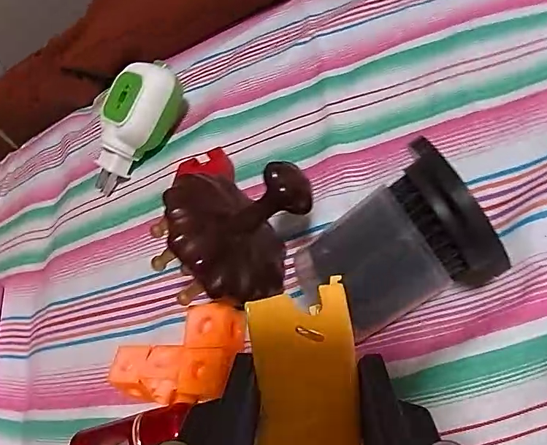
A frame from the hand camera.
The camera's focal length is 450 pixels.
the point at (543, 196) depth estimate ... 16.4 centimeters
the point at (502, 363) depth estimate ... 14.0 centimeters
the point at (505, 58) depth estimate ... 21.1 centimeters
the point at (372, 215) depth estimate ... 14.8 centimeters
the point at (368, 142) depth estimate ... 22.5 centimeters
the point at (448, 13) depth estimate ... 24.7 centimeters
